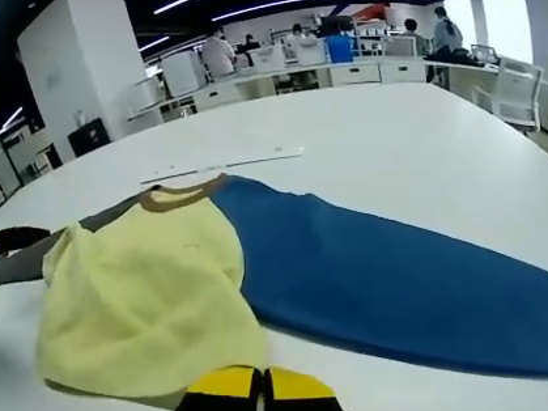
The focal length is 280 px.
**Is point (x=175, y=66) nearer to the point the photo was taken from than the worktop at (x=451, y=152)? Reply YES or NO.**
NO.

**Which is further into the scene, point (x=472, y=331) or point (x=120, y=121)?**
point (x=120, y=121)

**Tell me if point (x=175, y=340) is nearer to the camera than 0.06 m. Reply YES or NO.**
NO.

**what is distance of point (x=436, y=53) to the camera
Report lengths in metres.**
1.919

